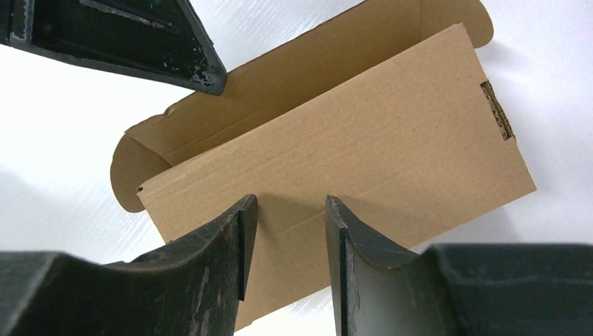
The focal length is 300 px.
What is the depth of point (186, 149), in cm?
17.7
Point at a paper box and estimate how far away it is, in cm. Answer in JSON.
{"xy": [359, 117], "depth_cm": 14.8}
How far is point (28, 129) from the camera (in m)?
0.28
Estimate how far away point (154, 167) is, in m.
0.17
